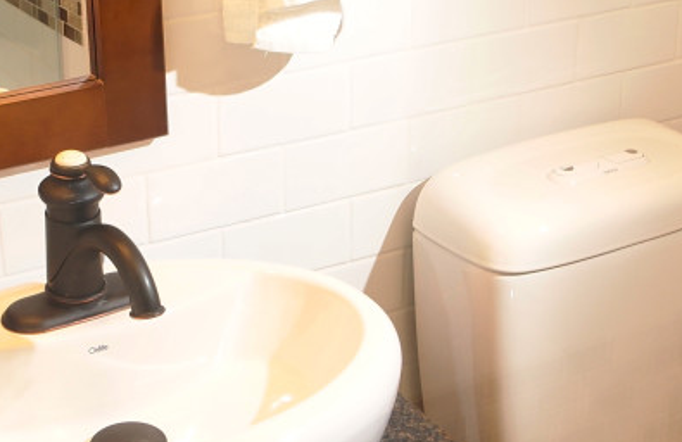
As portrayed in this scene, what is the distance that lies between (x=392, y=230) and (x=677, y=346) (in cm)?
40

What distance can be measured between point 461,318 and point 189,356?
14.8 inches

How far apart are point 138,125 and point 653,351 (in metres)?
0.73

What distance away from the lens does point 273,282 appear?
148 centimetres

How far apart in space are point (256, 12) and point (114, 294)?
340mm

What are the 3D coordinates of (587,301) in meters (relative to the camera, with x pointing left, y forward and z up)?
(-0.30, 1.68, -0.10)

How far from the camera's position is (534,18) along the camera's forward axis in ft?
5.86

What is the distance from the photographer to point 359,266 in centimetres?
177

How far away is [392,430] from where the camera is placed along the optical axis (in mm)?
1439

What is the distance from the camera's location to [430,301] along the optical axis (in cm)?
174

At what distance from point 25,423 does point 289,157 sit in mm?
469

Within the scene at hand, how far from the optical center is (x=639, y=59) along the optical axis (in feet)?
6.27

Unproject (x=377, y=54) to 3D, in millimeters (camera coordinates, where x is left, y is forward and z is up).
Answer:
(-44, 1674, 203)

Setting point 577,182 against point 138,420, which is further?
point 577,182

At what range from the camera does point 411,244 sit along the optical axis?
1798 millimetres

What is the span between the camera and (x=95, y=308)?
139cm

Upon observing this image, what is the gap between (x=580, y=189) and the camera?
1.69m

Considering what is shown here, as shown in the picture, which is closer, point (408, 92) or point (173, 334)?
point (173, 334)

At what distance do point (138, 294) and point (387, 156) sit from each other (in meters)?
0.54

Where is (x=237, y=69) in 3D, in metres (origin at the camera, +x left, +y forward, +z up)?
(0.12, 1.57, 0.17)

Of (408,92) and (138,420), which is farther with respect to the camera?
(408,92)
